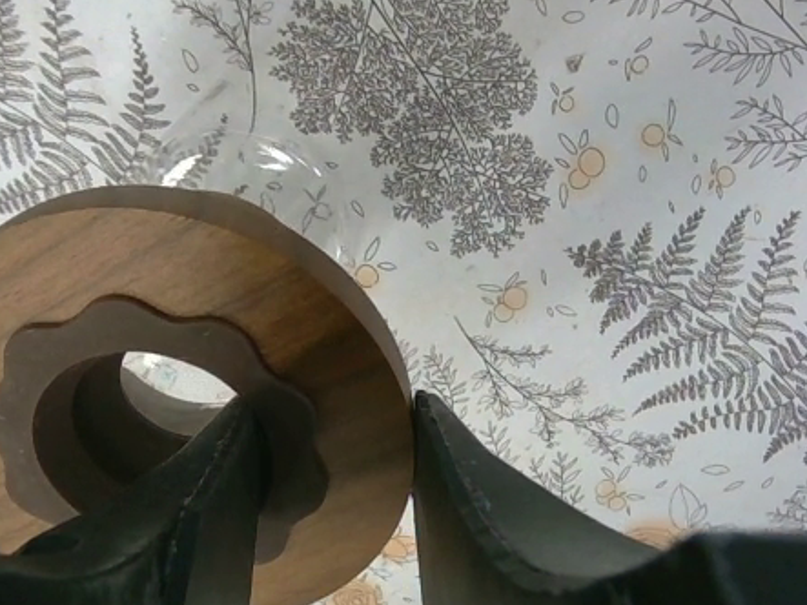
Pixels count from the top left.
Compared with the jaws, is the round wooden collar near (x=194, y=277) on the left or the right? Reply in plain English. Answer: Left!
